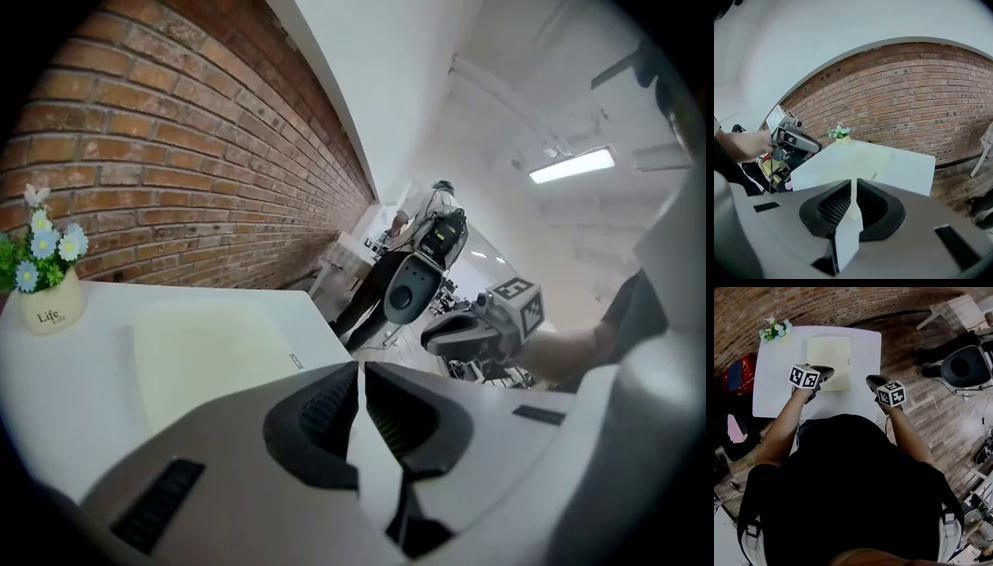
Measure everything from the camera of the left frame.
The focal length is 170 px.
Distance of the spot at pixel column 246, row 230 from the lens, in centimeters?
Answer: around 72.5 cm
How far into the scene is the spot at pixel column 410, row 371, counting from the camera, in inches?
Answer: around 3.4 in
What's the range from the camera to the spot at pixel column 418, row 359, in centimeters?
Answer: around 226.9 cm
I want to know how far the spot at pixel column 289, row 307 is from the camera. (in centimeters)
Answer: around 46.6 cm
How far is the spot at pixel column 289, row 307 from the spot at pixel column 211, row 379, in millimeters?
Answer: around 283 mm
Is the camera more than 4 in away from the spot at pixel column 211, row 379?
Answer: yes
